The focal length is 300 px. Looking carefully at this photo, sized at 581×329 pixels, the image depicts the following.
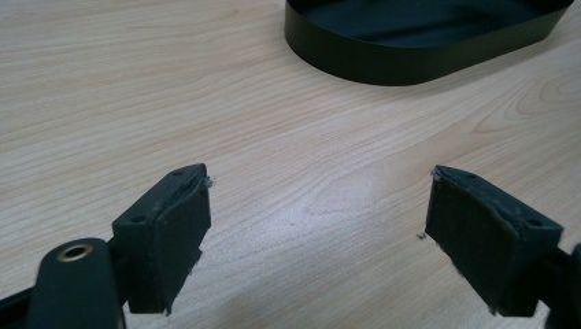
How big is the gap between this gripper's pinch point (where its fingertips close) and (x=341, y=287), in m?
0.048

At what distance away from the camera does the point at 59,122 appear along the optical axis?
0.177 metres

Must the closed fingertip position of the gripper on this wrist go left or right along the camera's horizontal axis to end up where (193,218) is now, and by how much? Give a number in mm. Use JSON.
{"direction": "left", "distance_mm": 37}

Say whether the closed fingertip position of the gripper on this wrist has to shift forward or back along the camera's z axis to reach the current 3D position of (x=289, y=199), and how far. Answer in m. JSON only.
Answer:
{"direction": "forward", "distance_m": 0.039}

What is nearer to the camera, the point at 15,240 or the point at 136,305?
the point at 136,305

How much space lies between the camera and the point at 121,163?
6.29 inches

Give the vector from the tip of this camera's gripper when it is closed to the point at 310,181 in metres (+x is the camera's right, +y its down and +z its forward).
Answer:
(0.001, 0.002, 0.047)

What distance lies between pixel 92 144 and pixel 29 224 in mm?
51

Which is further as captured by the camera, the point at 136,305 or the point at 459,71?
the point at 459,71

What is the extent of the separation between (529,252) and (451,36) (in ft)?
0.897

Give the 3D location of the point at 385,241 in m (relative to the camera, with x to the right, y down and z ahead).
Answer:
(0.045, 0.036, 0.140)

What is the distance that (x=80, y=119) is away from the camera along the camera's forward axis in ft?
0.588

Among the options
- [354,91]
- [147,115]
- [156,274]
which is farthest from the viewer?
[354,91]

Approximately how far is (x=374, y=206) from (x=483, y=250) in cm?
8.0

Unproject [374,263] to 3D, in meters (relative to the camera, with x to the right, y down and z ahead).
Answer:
(0.038, 0.044, 0.133)

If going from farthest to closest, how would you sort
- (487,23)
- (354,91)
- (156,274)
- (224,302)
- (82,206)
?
1. (487,23)
2. (354,91)
3. (82,206)
4. (224,302)
5. (156,274)

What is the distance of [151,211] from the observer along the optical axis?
0.068m

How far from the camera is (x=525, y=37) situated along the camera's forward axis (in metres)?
0.259

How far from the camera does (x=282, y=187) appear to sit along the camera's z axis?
0.157m

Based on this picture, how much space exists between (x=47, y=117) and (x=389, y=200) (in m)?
0.207

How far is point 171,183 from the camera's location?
8.2 centimetres

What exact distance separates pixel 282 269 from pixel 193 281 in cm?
3.8

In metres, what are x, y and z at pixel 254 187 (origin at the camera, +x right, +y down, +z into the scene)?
(-0.019, 0.012, 0.156)

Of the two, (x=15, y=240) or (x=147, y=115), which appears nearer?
(x=15, y=240)

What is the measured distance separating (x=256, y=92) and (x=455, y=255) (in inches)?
6.31

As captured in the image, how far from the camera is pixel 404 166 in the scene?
171mm

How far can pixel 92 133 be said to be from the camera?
0.173 meters
